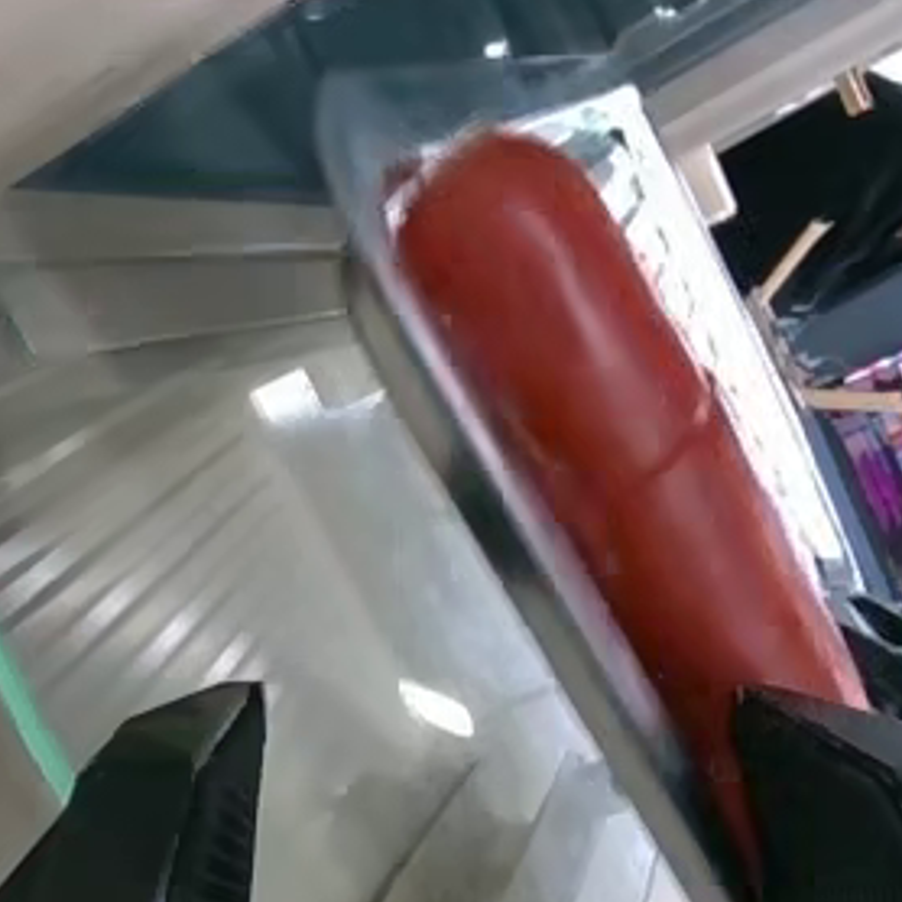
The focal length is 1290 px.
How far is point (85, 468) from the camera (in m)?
0.191
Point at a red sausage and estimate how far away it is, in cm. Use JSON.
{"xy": [517, 261], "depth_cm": 10.1}
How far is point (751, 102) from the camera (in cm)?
33.9
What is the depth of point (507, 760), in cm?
29.3
